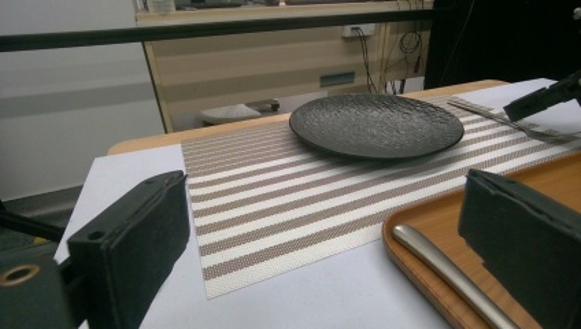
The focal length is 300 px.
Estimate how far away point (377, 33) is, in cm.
153.0
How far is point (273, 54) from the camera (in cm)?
139.4
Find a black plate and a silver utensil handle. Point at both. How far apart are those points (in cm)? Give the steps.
Black plate: pixel (384, 126), depth ≈ 38.4 cm
Silver utensil handle: pixel (409, 236), depth ≈ 20.9 cm
Offset in the image plane ≈ 10.6 cm
Depth offset = 38.4 − 20.9 = 17.5 cm
Straight-line distance = √(offset in the image plane² + depth offset²) = √(10.6² + 17.5²) = 20.5 cm
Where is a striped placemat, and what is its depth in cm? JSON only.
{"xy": [293, 203], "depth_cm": 26.1}
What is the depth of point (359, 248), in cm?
21.3
